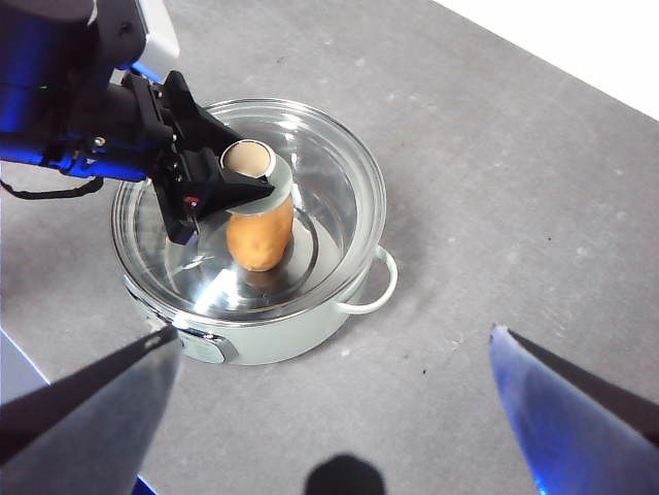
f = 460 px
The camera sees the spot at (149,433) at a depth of 4.4 in.
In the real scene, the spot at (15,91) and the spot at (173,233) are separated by 5.1 in, point to point.
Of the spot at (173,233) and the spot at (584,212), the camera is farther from the spot at (584,212).
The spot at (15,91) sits 10.2 in from the camera.
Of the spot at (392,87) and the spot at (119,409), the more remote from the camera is the spot at (392,87).
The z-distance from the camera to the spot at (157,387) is 4.4 in.
